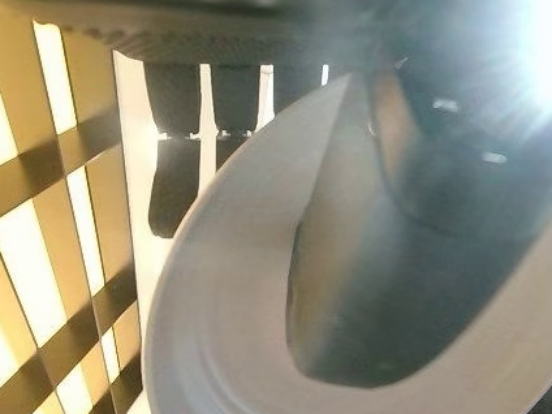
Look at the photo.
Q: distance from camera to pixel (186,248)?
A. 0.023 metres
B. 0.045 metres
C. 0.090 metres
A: C.
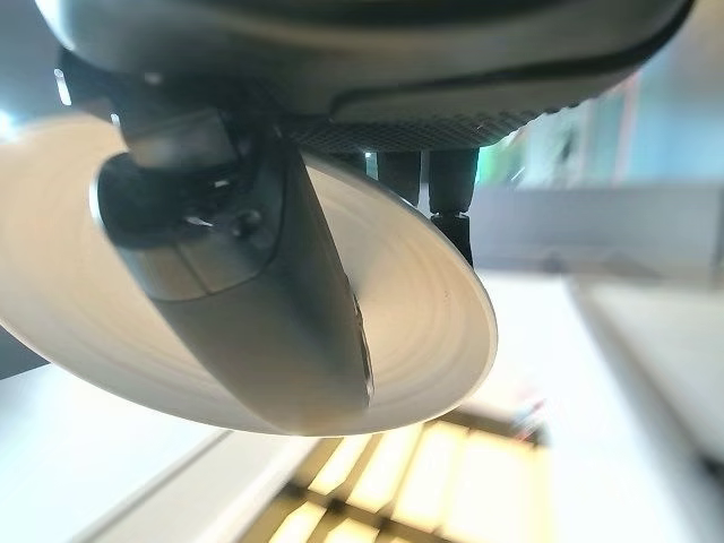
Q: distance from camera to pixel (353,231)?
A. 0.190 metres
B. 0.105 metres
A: B.
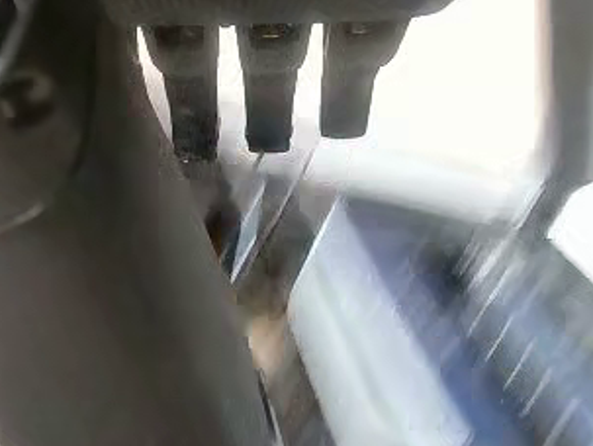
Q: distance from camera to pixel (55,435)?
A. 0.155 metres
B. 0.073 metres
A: B.
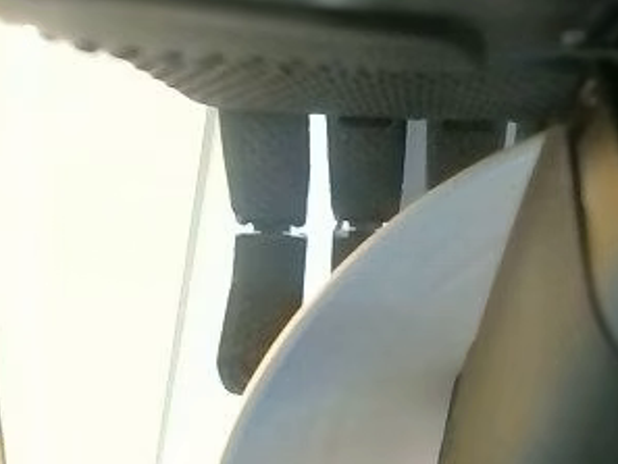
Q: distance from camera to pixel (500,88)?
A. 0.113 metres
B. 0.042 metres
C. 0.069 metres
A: C.
